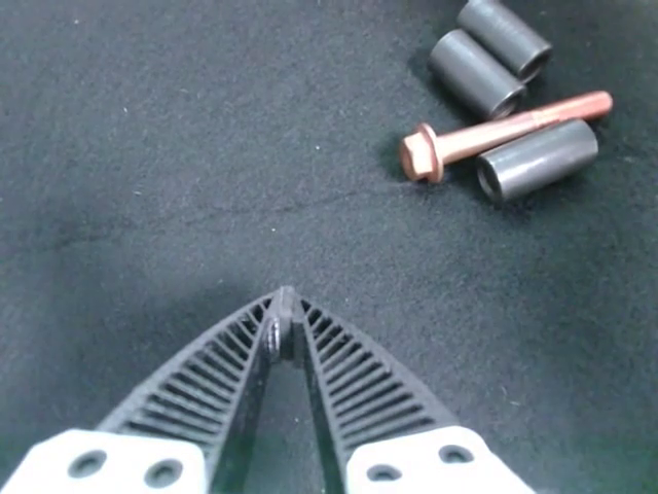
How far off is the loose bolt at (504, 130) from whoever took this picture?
Approx. 15.4 cm.
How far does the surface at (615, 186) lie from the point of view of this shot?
Approx. 15.4 cm.
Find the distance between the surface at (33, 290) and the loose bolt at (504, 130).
Approx. 17.2 cm.
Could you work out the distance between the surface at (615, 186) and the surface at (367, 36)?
Approx. 10.6 cm.
